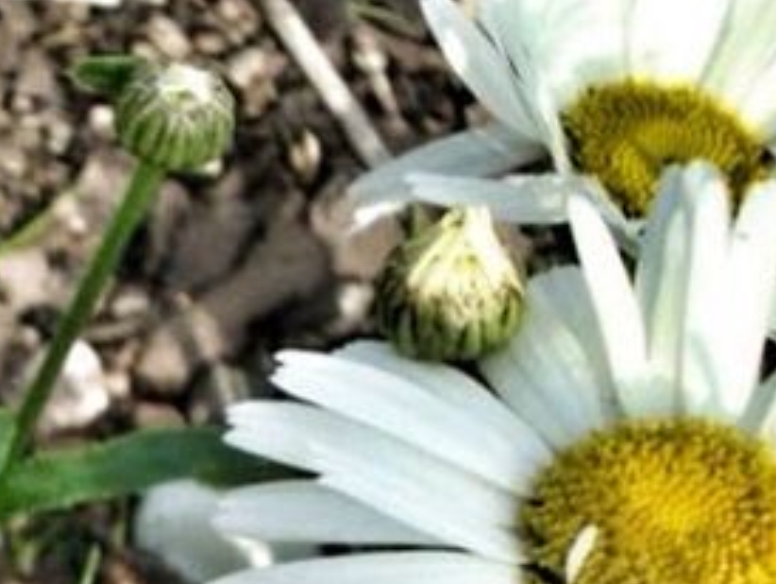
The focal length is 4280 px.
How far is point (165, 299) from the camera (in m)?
0.550
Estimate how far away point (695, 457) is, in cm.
37.2
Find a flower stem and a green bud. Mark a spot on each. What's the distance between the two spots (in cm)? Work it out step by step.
Flower stem: pixel (12, 457), depth ≈ 43.5 cm
Green bud: pixel (451, 290), depth ≈ 37.4 cm
Difference in the image plane ≈ 3.7 cm
Depth difference = 43.5 − 37.4 = 6.1 cm
Distance = √(difference in the image plane² + depth difference²) = √(3.7² + 6.1²) = 7.1 cm
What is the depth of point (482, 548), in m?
0.368
